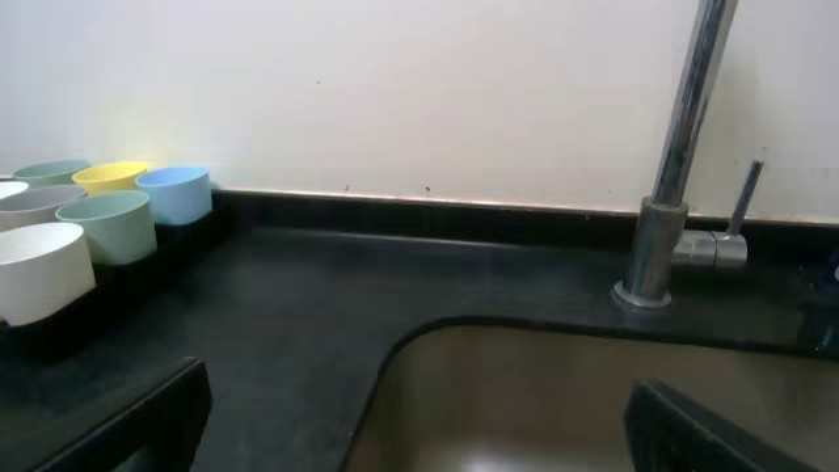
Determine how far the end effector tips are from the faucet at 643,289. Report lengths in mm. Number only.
346

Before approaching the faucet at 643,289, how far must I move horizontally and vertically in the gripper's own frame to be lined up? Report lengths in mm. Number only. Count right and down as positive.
196, 145

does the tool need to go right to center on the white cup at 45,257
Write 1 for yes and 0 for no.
0

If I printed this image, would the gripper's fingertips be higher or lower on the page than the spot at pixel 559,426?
higher

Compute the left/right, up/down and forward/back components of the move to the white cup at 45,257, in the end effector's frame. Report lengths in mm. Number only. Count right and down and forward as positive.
-284, 90, 197

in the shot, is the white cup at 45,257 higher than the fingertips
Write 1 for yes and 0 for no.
1

